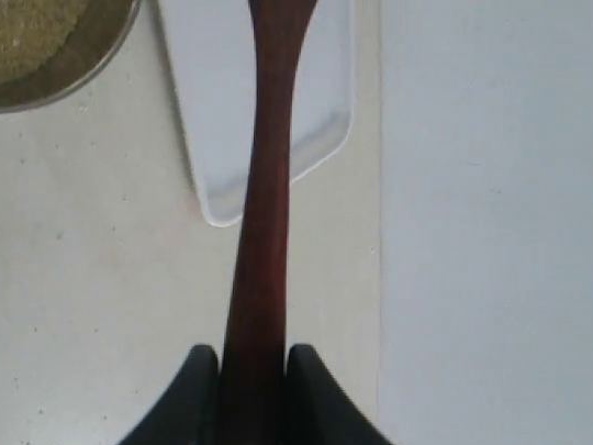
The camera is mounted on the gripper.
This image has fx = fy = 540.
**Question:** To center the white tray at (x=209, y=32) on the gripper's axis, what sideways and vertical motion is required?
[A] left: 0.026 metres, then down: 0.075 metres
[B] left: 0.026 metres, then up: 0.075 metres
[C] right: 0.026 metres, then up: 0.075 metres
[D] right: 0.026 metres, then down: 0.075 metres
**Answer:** B

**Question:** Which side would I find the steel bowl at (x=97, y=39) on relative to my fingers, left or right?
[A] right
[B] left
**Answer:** B

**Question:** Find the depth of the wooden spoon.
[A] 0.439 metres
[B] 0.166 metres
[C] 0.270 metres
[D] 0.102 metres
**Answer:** D

